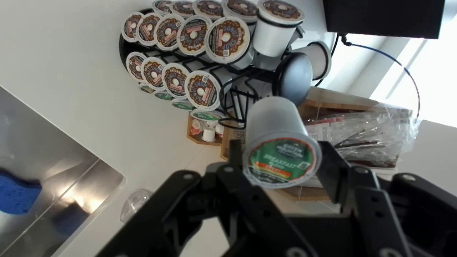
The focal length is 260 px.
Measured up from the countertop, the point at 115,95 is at 0 mm.
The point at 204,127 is 39 mm above the countertop.
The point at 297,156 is 433 mm above the countertop.
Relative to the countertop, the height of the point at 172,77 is 198 mm.
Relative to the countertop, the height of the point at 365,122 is 359 mm.
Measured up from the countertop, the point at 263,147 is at 420 mm.
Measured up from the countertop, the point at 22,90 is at 0 mm.
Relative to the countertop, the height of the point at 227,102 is 252 mm.
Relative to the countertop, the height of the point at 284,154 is 428 mm.
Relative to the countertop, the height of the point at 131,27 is 54 mm.
